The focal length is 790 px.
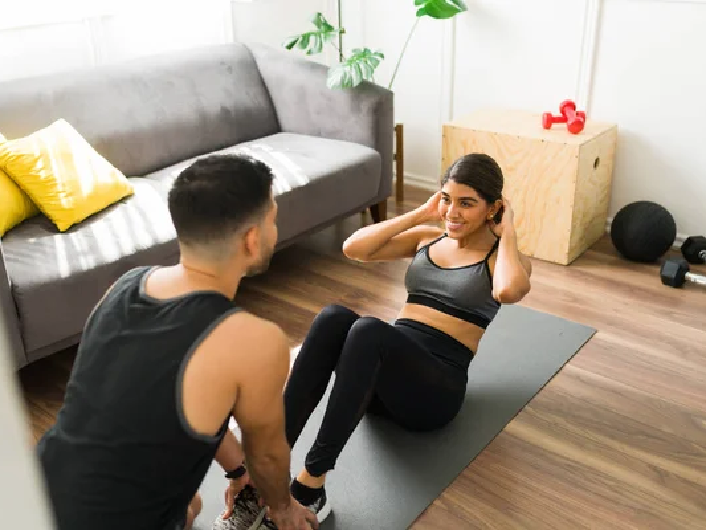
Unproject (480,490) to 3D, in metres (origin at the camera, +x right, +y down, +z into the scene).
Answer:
(0.33, 0.59, 2.09)

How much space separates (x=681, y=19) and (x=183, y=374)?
2660 mm

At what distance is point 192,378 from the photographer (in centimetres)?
132

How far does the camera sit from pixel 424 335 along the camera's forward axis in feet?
6.99

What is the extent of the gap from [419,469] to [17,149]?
1675mm

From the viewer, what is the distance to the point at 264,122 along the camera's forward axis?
11.9 ft

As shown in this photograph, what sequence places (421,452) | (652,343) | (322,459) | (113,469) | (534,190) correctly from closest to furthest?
(113,469) < (322,459) < (421,452) < (652,343) < (534,190)

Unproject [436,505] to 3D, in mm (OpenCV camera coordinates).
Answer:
(215, 619, 2046)

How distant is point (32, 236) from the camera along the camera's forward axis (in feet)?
8.49

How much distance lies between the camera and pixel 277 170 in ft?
10.3

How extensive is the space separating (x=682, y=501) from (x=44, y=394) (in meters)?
1.90

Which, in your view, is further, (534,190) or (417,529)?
(534,190)

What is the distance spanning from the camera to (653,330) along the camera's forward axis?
9.33 ft

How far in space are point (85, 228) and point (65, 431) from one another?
142cm

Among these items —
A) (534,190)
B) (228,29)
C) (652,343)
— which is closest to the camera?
(652,343)

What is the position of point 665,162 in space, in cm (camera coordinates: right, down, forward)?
(132, -43, 337)

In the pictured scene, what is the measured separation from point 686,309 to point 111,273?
2.07 metres

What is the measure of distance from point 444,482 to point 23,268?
1377 mm

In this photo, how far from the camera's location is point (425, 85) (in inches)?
157

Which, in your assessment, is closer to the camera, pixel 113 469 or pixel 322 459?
pixel 113 469

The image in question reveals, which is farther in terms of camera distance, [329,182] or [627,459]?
[329,182]

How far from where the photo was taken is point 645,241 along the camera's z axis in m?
3.24

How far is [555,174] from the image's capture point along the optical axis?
320cm
